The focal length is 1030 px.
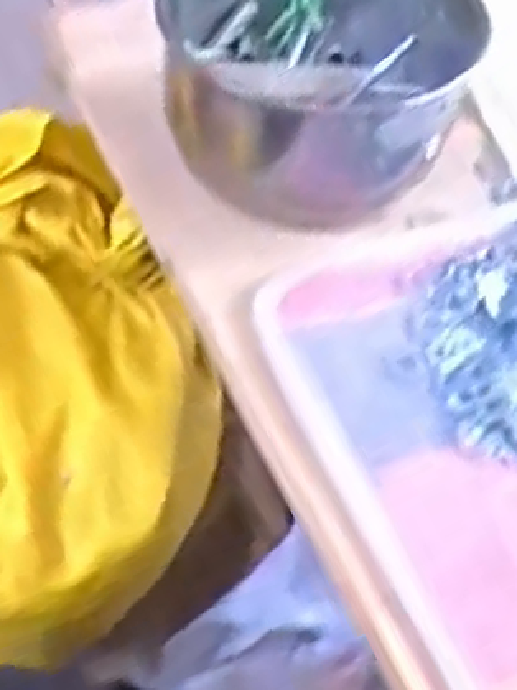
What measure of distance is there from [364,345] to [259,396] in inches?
2.33

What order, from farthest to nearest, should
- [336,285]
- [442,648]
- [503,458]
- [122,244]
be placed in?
[122,244], [336,285], [503,458], [442,648]

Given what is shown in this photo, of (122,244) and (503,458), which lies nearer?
(503,458)

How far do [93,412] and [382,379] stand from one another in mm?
160

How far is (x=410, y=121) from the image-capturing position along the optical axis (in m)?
0.507

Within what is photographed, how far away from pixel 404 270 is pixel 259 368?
10.1cm

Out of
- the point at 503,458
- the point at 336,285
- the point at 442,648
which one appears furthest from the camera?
the point at 336,285

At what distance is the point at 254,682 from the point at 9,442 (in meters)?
0.257

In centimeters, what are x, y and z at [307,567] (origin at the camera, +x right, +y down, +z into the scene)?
(2.8, 13.1, 60.8)

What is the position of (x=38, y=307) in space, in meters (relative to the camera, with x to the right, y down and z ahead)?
(-0.122, -0.021, 0.567)

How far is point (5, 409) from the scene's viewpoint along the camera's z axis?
0.548m

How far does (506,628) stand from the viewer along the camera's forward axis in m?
0.413

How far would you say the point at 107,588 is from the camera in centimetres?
54.0

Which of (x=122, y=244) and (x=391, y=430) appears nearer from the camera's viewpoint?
(x=391, y=430)

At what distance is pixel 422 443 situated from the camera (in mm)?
463

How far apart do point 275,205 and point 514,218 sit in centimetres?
13.0

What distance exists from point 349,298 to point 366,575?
0.149m

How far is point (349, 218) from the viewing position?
1.806 ft

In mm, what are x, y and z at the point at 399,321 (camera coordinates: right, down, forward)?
(68, -11, 510)

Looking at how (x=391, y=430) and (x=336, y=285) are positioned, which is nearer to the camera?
(x=391, y=430)

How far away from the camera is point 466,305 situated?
520 millimetres

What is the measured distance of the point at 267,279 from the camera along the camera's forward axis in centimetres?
52.8

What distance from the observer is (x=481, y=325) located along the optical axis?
0.512 meters
